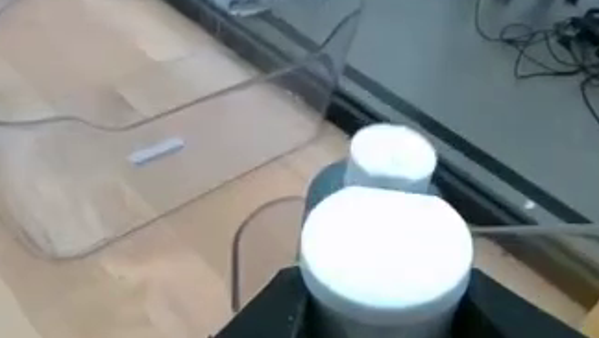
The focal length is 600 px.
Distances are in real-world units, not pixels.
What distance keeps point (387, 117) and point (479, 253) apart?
0.124 metres

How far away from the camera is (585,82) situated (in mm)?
2246

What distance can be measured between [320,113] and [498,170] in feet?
4.780

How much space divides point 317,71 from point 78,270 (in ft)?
0.631

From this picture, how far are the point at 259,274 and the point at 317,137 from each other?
0.235m

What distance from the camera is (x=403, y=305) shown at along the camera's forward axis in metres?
0.083

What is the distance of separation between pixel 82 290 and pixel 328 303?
10.88 inches

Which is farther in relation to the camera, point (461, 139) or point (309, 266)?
point (461, 139)

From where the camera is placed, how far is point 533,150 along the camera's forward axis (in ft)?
6.187

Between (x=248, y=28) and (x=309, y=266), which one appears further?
(x=248, y=28)

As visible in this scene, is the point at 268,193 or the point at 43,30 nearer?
the point at 268,193

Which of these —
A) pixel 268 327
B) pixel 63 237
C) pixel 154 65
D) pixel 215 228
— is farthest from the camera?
pixel 154 65

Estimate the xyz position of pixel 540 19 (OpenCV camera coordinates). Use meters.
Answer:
(1.068, -0.661, 2.621)

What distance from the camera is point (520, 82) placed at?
2.195 meters

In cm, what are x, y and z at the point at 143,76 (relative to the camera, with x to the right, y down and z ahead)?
(-12.5, -7.4, 48.8)

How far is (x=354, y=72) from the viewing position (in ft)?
6.934

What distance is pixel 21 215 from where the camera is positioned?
32.6cm

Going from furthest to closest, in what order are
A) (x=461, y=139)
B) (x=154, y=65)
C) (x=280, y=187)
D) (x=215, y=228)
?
(x=461, y=139) → (x=154, y=65) → (x=280, y=187) → (x=215, y=228)

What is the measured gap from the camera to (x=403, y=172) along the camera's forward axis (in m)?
0.182

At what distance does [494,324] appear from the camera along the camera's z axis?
0.257 ft

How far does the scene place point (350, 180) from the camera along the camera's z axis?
0.628 feet

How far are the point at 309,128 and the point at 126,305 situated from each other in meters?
0.193

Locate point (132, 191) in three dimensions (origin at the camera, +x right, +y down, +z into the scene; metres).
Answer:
(-0.095, 0.013, 0.343)
